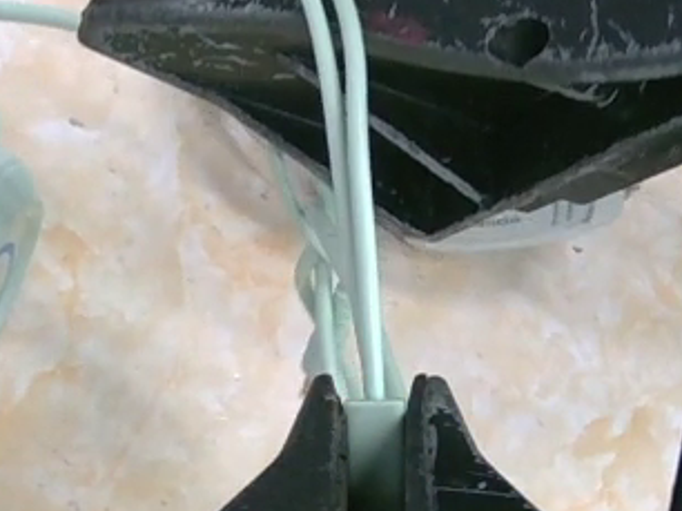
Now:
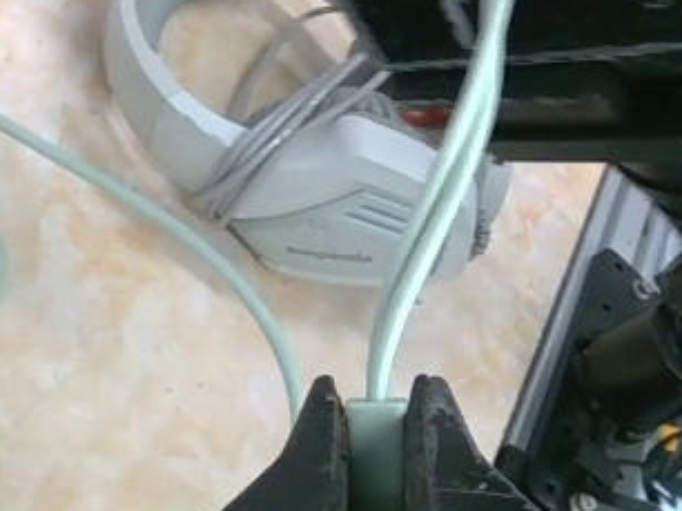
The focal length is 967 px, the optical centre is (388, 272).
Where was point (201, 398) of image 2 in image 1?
hidden
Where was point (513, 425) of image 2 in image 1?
out of view
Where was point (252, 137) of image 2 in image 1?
hidden
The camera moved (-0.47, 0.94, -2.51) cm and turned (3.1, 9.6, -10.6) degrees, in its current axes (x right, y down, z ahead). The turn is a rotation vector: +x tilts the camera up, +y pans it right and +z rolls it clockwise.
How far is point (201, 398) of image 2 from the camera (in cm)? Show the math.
In image 1: hidden, so can't triangulate
Depth by eye ≈ 40.6 cm
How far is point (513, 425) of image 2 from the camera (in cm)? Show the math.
In image 1: out of view, so can't triangulate
Depth by eye ≈ 51.4 cm
